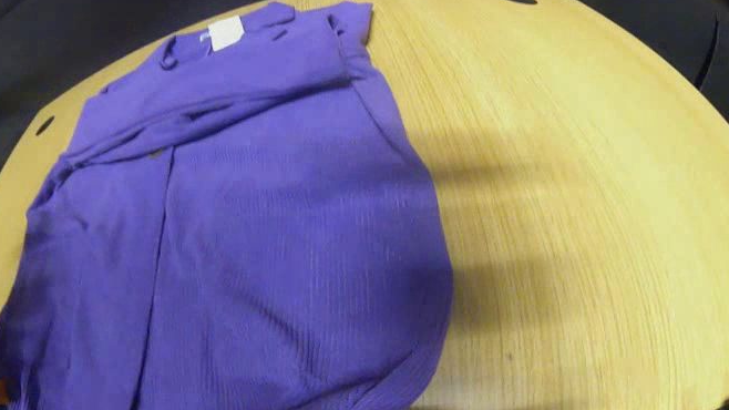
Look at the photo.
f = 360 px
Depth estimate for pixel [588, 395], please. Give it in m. 0.124 m, roughly.
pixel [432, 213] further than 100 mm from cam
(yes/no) yes
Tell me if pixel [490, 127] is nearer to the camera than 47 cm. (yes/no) yes
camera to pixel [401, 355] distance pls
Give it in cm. About 14.7 cm.
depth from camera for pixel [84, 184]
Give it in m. It's about 0.269 m away.
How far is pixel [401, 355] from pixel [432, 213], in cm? ~8.5 cm
